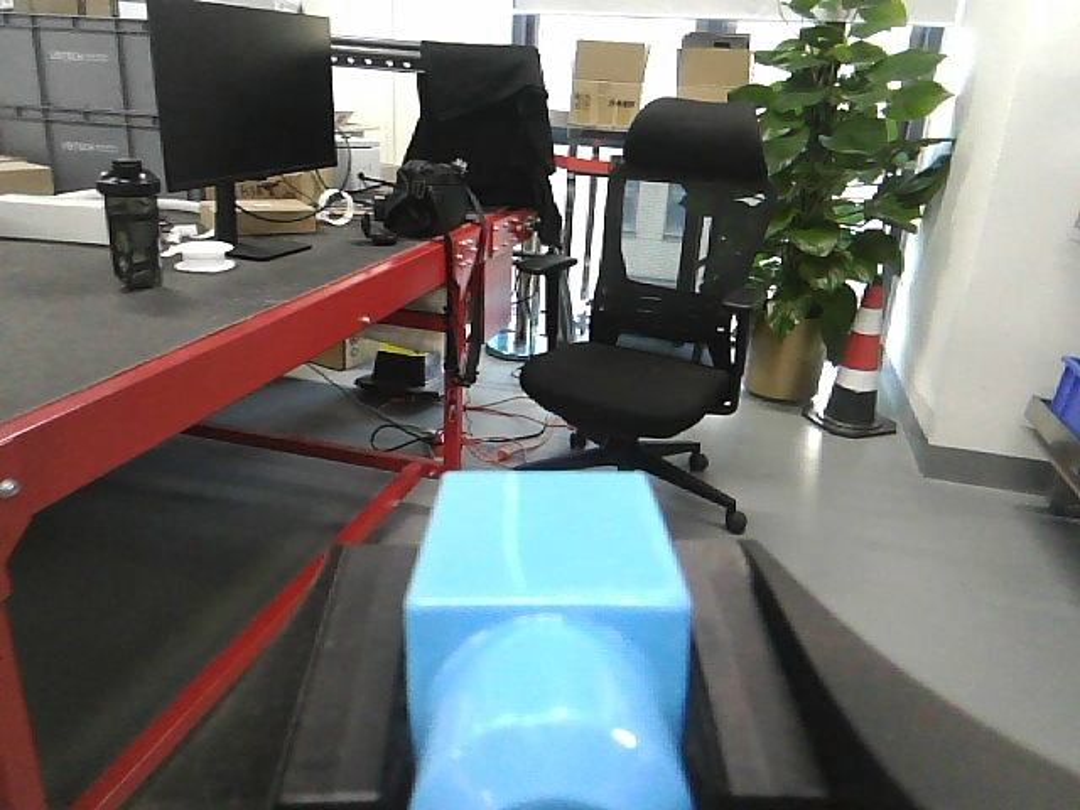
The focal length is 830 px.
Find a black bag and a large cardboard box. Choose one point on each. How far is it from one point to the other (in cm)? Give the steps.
Black bag: at (429, 201), depth: about 188.0 cm
Large cardboard box: at (610, 68), depth: about 294.5 cm
Gap across the image: about 85.0 cm
Depth gap = 294.5 - 188.0 = 106.5 cm
Distance = sqrt(gap across the image^2 + depth gap^2) = sqrt(85.0^2 + 106.5^2) = 136.3 cm
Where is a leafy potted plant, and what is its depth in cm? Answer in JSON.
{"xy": [841, 152], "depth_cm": 268.5}
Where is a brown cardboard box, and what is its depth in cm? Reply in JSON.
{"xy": [39, 181], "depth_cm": 193.5}
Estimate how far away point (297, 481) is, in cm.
236.6
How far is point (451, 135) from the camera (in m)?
2.25
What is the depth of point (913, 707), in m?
0.07
